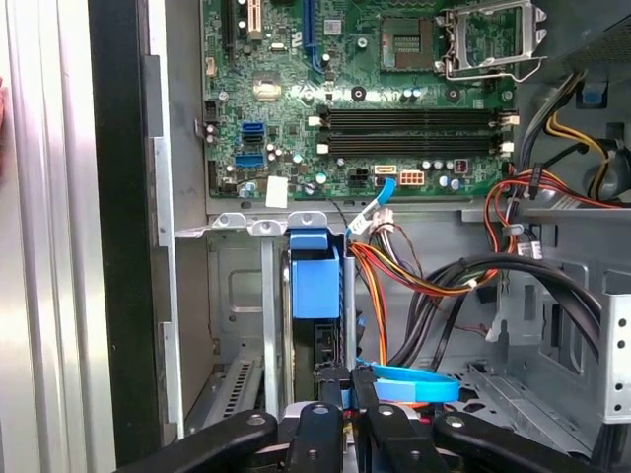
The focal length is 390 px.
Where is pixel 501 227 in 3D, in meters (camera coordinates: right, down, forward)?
(0.160, -0.012, 0.333)

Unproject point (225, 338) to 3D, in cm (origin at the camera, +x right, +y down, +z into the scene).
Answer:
(-8.0, 8.6, 34.5)

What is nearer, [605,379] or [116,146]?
[116,146]

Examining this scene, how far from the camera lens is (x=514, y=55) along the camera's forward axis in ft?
1.03

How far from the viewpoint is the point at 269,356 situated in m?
0.19

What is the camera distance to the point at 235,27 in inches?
12.27

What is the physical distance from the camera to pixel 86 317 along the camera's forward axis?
345 mm

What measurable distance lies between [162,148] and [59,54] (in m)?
0.25

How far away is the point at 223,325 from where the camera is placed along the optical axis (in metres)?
0.34

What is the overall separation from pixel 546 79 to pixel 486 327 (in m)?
0.22

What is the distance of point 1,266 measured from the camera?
33.8 centimetres

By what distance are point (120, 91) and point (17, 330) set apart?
300 mm

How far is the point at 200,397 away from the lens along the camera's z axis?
27.8 centimetres

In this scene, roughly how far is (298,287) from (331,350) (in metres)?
0.04

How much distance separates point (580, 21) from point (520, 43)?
0.165ft

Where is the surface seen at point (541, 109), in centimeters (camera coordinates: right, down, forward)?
(18.8, -10.9, 32.0)

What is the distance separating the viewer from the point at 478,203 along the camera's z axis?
33.9 cm

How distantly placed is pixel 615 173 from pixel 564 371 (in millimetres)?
184

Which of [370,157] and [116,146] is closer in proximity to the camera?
[116,146]

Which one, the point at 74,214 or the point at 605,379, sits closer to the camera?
the point at 605,379

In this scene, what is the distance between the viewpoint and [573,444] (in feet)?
0.78

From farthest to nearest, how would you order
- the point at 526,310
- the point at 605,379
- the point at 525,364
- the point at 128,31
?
the point at 525,364
the point at 526,310
the point at 605,379
the point at 128,31

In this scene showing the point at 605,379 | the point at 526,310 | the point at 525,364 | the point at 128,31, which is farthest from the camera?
the point at 525,364
